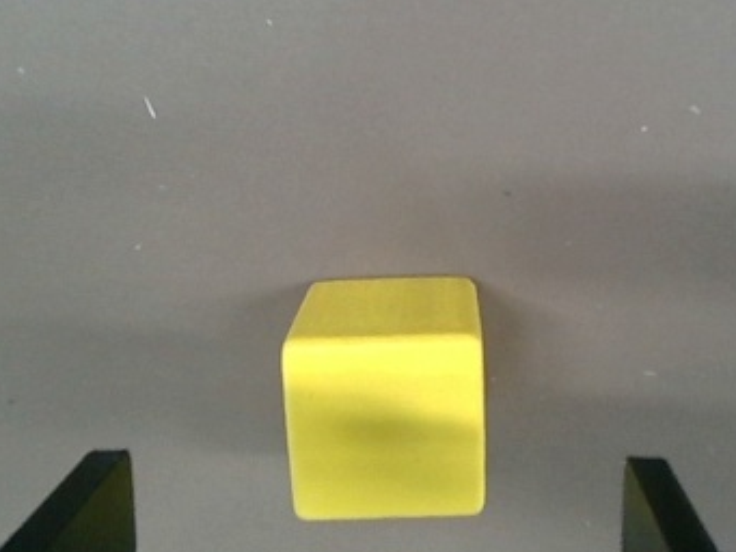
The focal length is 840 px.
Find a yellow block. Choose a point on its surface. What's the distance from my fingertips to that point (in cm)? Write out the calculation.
Where the fingertips would meet: at (386, 477), depth ≈ 16.4 cm
Yellow block: at (380, 352), depth ≈ 20.3 cm
Forward = object depth − fingertip depth = 20.3 − 16.4 = 3.9 cm
Right of the fingertips ≈ -0.4 cm
Down from the fingertips ≈ -1.6 cm
Total distance = √(forward² + right² + down²) = √(3.9² + (-0.4)² + (-1.6)²) = 4.2 cm
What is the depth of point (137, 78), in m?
0.241
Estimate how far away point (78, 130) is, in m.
0.244
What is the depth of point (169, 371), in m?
0.258
